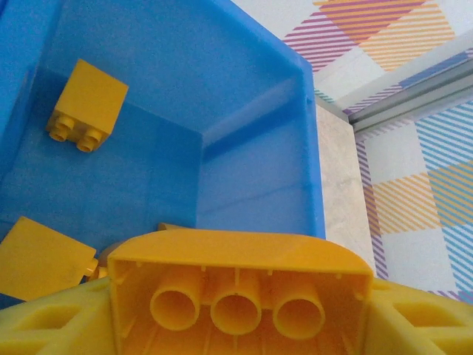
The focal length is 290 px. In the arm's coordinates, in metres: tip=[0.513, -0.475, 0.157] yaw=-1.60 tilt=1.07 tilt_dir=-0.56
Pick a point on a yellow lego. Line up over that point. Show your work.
Yellow lego: pixel (89, 103)
Where the gripper would land: (234, 288)
Gap right in the picture ~ -0.035 m
Gap up in the picture ~ 0.104 m
Picture right, in the arm's axes = (cos(yaw), sin(yaw)) = (cos(-1.60), sin(-1.60)) = (-0.029, -1.000)
Picture up, in the arm's axes = (-sin(yaw), cos(yaw)) = (1.000, -0.029)
Move = gap right * picture right + gap up * picture up = -0.035 * (-0.029, -1.000) + 0.104 * (1.000, -0.029) = (0.105, 0.032) m
Goal = tip + move = (0.513, -0.475) + (0.105, 0.032) = (0.618, -0.443) m
Distance to move = sqrt(0.105**2 + 0.032**2) = 0.110 m
Lined up to begin with (within 0.02 m)? 0.110 >= 0.02, so no
